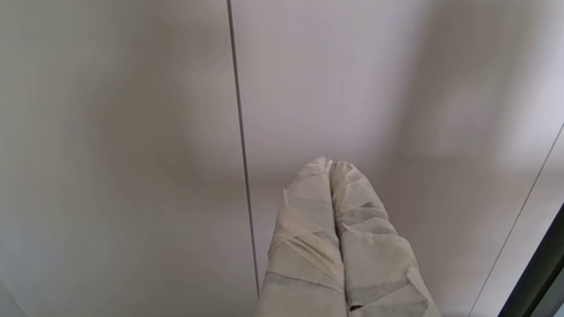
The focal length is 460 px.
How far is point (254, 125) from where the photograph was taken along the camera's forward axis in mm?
666

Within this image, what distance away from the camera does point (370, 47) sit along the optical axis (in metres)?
0.59

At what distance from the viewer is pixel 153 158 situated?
701 millimetres

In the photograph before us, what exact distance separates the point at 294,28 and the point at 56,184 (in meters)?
0.44

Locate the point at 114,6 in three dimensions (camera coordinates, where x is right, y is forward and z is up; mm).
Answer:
(-193, 553, 175)

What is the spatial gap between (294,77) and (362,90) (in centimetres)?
9.3

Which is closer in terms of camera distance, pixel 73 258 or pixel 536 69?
pixel 536 69

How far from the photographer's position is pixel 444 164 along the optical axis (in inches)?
28.12

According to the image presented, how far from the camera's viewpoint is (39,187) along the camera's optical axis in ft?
2.40

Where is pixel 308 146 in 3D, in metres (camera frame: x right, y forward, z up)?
(0.039, 0.691, 0.017)

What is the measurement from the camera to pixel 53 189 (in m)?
0.73

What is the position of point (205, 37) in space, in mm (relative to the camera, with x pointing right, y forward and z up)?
(-93, 582, 147)

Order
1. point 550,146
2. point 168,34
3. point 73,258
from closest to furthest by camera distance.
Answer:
point 168,34 < point 550,146 < point 73,258

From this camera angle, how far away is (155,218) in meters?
0.78

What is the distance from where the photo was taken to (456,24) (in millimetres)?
570

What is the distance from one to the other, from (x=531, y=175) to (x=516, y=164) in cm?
3.9

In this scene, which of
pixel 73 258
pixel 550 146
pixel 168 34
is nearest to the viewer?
pixel 168 34

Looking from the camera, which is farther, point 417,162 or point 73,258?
point 73,258

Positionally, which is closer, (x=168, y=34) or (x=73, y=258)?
(x=168, y=34)

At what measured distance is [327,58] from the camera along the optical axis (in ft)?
1.96

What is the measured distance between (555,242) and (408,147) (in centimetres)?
40.9

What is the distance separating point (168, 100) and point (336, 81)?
8.94 inches

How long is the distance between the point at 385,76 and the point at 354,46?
0.200 ft
